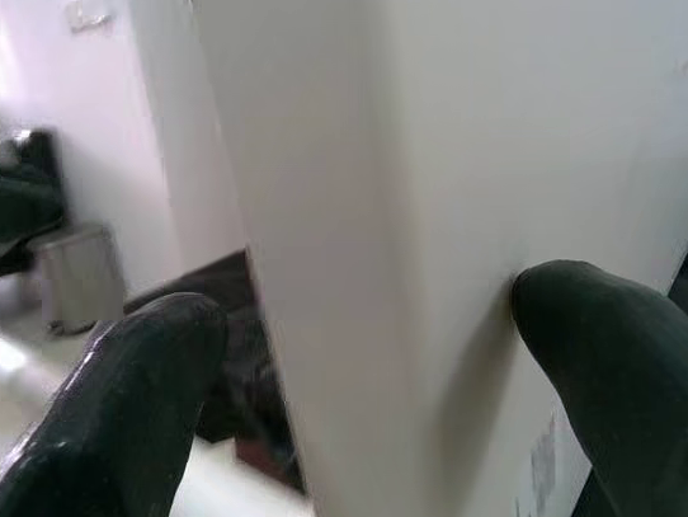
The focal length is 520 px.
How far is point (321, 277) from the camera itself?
0.08 m

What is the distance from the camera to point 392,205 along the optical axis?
7.1 cm

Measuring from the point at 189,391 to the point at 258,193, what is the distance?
0.110ft

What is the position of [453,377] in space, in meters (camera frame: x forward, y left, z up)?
(0.089, -0.019, -0.021)

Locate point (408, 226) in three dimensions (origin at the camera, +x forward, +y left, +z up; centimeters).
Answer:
(7.3, -0.9, 0.4)

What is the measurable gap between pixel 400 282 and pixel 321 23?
0.04 metres

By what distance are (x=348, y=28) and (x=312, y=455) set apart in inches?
2.80

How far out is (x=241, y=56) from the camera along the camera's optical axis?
68mm

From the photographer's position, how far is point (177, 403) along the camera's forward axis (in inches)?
2.99

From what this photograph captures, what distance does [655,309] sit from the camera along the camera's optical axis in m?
0.07

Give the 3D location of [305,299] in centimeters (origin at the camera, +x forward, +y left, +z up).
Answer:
(8.1, 0.6, -0.6)

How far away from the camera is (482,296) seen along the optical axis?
0.09m

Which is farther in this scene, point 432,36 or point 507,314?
point 507,314

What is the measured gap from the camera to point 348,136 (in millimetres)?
68

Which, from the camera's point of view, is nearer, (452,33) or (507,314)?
(452,33)

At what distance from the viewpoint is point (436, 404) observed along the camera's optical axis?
0.284 ft

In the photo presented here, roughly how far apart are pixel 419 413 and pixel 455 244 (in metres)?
0.03

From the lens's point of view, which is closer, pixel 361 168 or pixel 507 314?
pixel 361 168

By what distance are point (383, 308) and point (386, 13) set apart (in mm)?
40

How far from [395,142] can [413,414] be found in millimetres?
43

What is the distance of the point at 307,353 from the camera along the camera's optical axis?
0.09m
